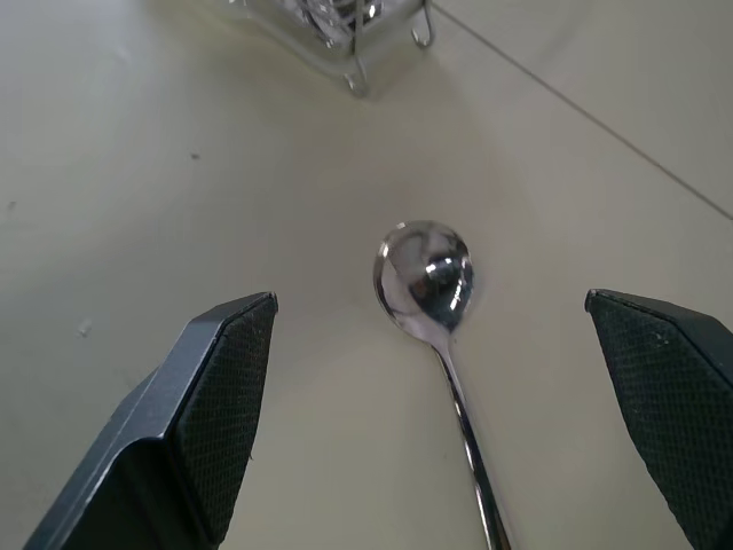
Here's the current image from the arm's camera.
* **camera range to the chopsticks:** not visible
* **far object the spot at pixel (403,243) vs the spot at pixel (237,462):** the spot at pixel (403,243)
* **camera range gap the spoon at (434,301) over the spot at pixel (202,409):** 5 in
